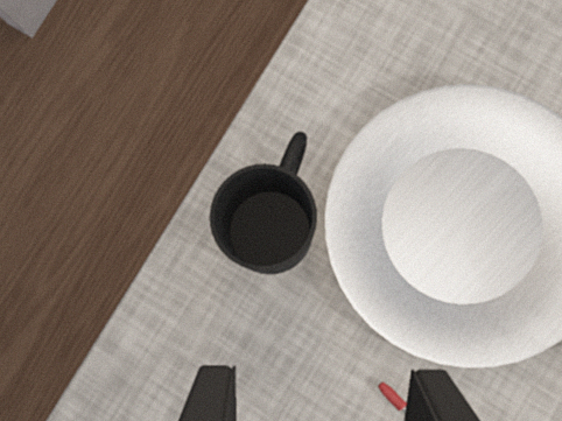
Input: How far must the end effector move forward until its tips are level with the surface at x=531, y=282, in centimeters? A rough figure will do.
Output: 25 centimeters
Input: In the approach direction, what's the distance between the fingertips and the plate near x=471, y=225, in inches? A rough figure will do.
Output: 11 inches
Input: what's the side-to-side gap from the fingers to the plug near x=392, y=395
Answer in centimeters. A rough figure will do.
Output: right by 8 centimeters
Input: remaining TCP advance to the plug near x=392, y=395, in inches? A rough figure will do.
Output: 8 inches
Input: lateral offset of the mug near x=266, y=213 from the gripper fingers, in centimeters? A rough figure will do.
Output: left by 2 centimeters
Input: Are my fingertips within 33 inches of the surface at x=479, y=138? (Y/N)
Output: Y
